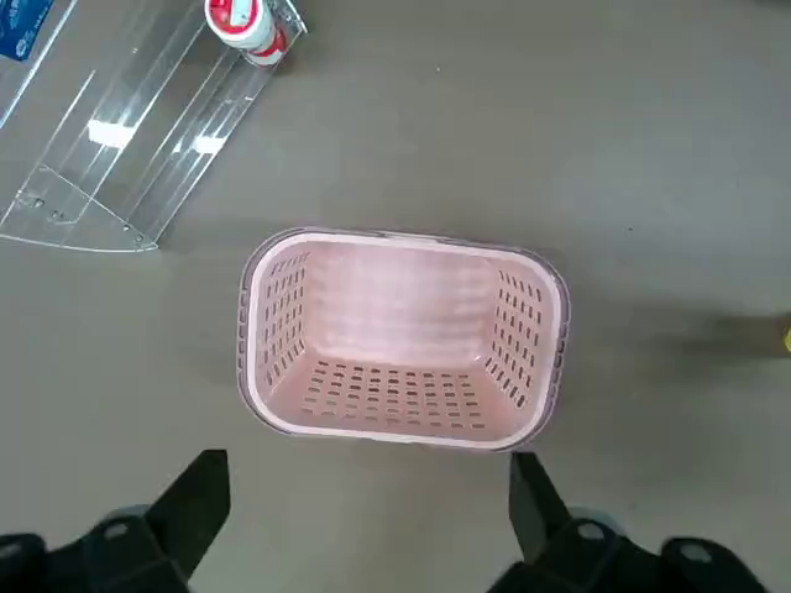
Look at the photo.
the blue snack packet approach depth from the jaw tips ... 21.6 centimeters
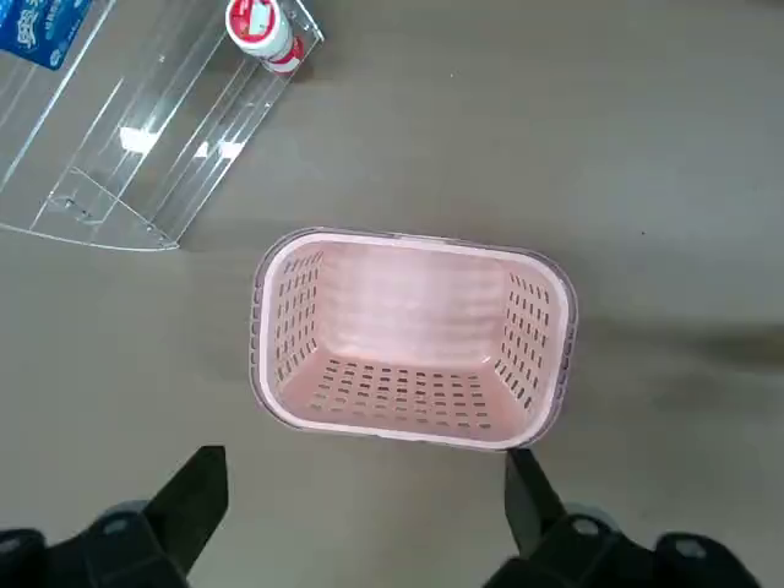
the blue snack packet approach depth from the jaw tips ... 21.5 centimeters
